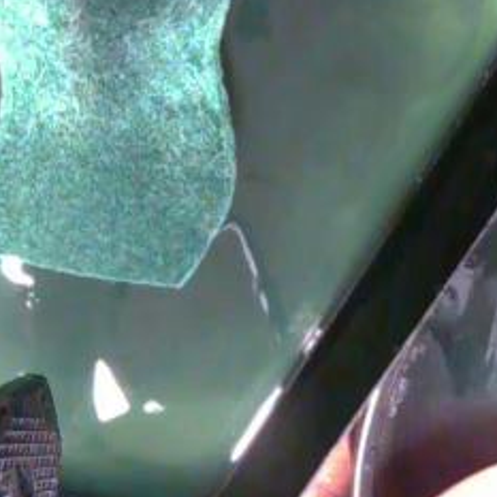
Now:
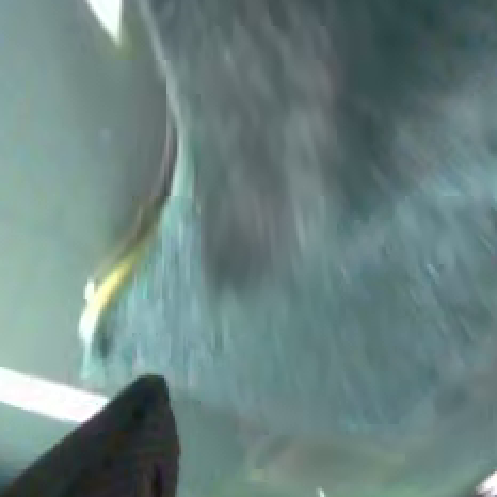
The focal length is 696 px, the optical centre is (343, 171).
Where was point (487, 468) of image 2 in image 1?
[285, 366]
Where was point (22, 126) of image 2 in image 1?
out of view
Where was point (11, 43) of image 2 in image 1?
out of view
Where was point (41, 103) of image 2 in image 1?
out of view
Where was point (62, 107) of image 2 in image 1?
out of view
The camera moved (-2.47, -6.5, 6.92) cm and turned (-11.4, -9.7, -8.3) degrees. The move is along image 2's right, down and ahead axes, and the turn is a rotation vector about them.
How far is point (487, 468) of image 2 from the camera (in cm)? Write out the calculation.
Same point in image 1: (285, 366)
Lens distortion: small
With the camera's turn undone = (285, 366) rotated by (11.4, 9.7, 8.3) degrees = (386, 221)
Parallax in y = 221 − 468 = -247 px
Pixels from centre = 221 − 171 = 50 px
Depth = (focal length × move down − pixels from centre × move ahead) / parallax = (696 × (-6.5) − 50 × 6.92) / (-247) = (-4524 − 346) / (-247) = -4870 / (-247) = 19.7 cm
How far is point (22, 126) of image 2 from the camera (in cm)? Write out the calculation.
Same point in image 1: out of view, so can't triangulate
Estimated depth ≈ 12.1 cm
